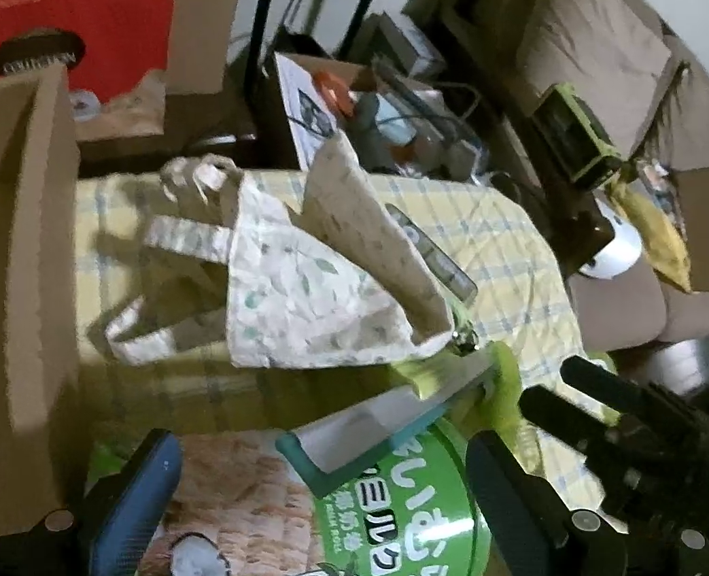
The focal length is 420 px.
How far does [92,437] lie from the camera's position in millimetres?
181

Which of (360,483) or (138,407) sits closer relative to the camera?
(360,483)

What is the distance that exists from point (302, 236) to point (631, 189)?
107.2 centimetres

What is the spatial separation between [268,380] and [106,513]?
0.570 feet

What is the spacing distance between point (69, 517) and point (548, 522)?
0.10 m

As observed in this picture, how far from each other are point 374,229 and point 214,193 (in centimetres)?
8.6

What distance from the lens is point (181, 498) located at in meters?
0.11

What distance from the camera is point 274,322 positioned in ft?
0.56

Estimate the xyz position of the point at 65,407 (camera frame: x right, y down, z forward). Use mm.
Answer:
(-119, 48, 138)

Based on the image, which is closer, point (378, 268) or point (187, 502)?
point (187, 502)

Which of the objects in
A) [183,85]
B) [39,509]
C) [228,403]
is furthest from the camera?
[183,85]

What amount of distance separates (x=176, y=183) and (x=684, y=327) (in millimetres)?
1326

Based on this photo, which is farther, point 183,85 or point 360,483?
point 183,85

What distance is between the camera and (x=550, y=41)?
0.69 m

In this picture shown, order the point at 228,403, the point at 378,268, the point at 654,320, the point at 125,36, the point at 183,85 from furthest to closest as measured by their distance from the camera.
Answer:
the point at 654,320
the point at 183,85
the point at 125,36
the point at 228,403
the point at 378,268

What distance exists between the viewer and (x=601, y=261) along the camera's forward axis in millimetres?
680

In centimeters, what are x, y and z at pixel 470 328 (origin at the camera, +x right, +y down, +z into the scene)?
(8.7, 2.9, 30.5)

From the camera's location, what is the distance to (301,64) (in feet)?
2.04

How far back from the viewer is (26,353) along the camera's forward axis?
0.11 meters

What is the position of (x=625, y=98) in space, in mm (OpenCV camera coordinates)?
(683, -487, 816)

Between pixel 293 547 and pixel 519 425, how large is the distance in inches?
8.78

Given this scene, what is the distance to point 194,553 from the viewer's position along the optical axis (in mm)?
101

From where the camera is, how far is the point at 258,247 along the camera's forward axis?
18.0cm
